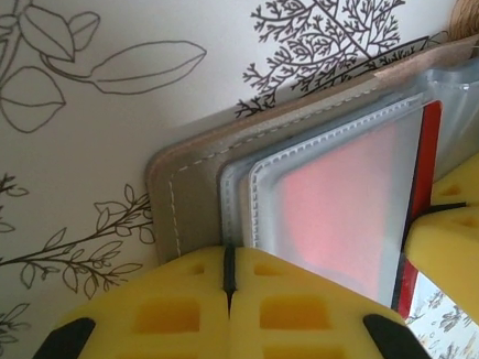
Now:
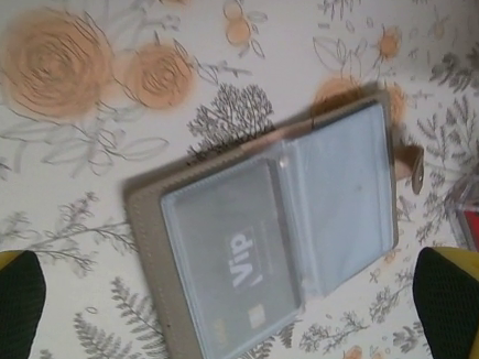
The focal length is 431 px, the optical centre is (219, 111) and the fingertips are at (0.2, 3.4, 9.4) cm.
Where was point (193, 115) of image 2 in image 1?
out of view
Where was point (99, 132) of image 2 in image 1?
[25, 14]
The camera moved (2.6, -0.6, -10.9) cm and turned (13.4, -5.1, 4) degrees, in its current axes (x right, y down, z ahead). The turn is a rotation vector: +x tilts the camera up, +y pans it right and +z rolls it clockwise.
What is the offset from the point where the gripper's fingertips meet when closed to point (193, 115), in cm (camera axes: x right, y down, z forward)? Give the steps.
Match in image 1: out of view, so can't triangulate
Depth: about 18.9 cm
Right of the camera = (x - centre x) * depth / focal length = (193 - 219) * 18.9 / 431 = -1.1 cm
Down from the camera = (y - centre y) * depth / focal length = (115 - 111) * 18.9 / 431 = 0.2 cm
Offset = (right, down, depth) - fingertips = (-1.1, 0.2, 18.9) - (0.2, 3.4, 9.4) = (-1.3, -3.2, 9.5) cm
Between the fingers? no
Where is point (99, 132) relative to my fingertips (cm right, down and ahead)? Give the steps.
Match in image 1: (25, 14)
Lens distortion: small
With the camera's turn undone = (25, 14) rotated by (-13.4, 5.1, -4) degrees = (71, 130)
Parallax in x = 71 - 99 = -28 px
Pixels from centre = 71 - 219 = -148 px
Depth = (focal length * move right - pixels from centre * move ahead) / parallax = (431 * 2.6 - (-148) * (-10.9)) / (-28) = (1120.6 - 1613.2) / (-28) = -492.6 / (-28) = 17.6 cm
Right of the camera = (x - centre x) * depth / focal length = (99 - 219) * 17.6 / 431 = -4.9 cm
Down from the camera = (y - centre y) * depth / focal length = (132 - 111) * 17.6 / 431 = 0.9 cm
Offset = (right, down, depth) - fingertips = (-4.9, 0.9, 17.6) - (0.2, 3.4, 9.4) = (-5.1, -2.5, 8.2) cm
Between the fingers? no
